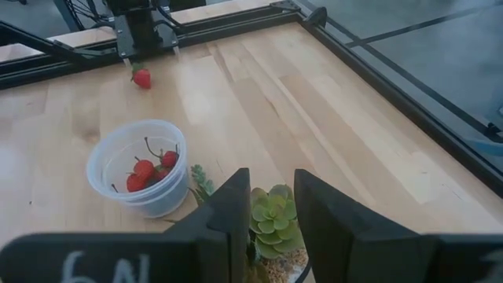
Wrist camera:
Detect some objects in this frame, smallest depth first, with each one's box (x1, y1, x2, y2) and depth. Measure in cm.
1. green succulent plant: [250, 185, 304, 259]; 23.5 cm
2. clear plastic bowl: [86, 119, 188, 218]; 29.4 cm
3. red strawberry: [161, 151, 178, 168]; 31.0 cm
4. red strawberry: [127, 174, 146, 193]; 31.1 cm
5. red strawberry: [134, 156, 156, 180]; 31.4 cm
6. red strawberry: [156, 167, 171, 181]; 31.7 cm
7. green succulent plant: [189, 164, 215, 206]; 35.7 cm
8. red strawberry: [131, 64, 151, 89]; 47.4 cm

